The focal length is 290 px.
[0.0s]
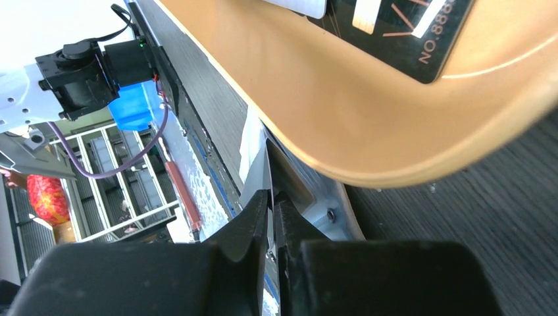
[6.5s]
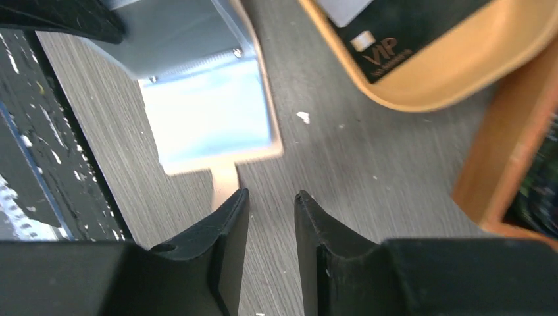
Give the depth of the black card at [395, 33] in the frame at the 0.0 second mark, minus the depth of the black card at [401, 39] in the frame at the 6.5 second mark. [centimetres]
-10 centimeters.

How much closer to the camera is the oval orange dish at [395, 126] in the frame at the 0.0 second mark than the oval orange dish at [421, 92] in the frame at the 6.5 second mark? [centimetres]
11 centimeters.

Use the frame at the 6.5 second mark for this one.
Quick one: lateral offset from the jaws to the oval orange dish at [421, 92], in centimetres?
9 centimeters to the right.

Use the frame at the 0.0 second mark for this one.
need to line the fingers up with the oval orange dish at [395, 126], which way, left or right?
Right.

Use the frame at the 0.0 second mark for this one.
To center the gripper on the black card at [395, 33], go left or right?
Right.

